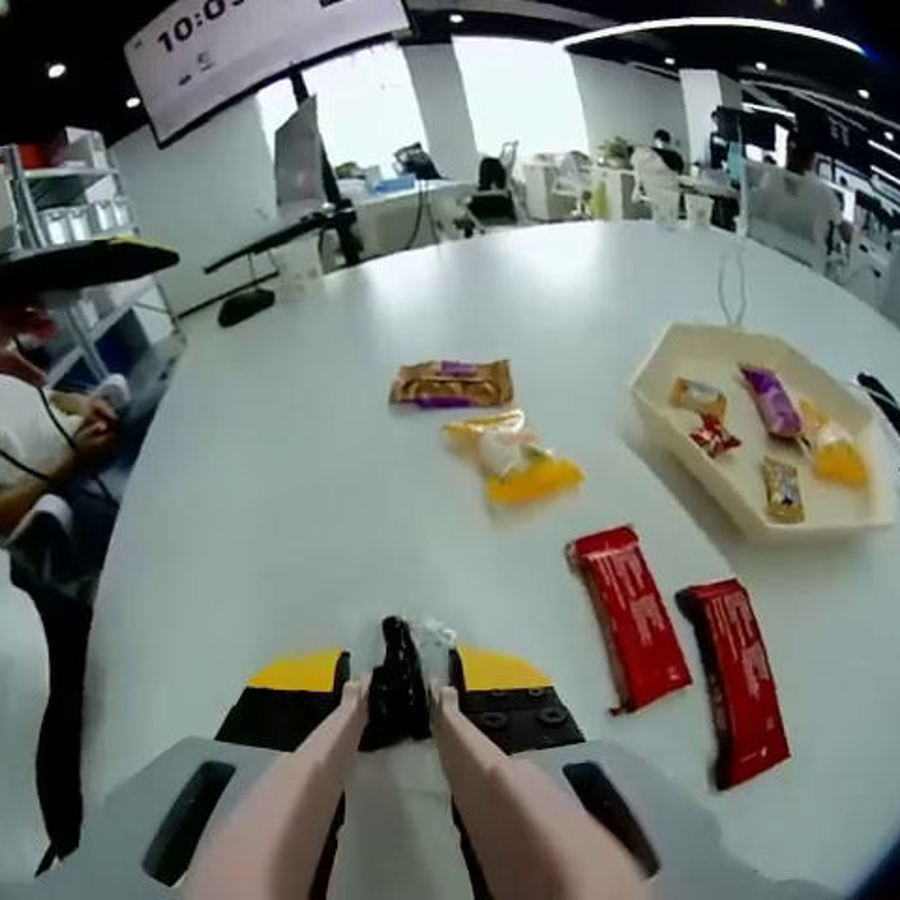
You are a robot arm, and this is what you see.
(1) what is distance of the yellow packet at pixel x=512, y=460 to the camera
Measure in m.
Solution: 0.199m
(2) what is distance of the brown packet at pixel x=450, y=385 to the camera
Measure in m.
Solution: 0.263m
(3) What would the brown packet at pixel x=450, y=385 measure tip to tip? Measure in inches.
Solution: 3.3in
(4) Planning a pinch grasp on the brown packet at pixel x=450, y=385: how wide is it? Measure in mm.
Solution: 32mm
